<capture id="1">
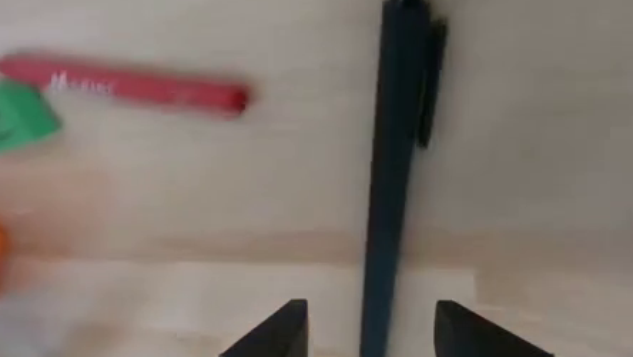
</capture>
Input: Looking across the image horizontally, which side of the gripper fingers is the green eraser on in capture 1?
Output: left
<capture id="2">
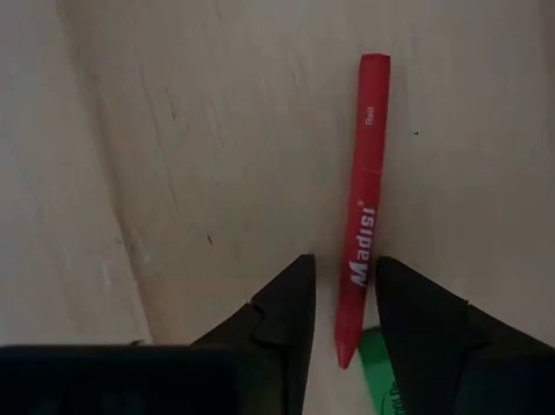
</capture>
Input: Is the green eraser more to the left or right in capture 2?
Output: right
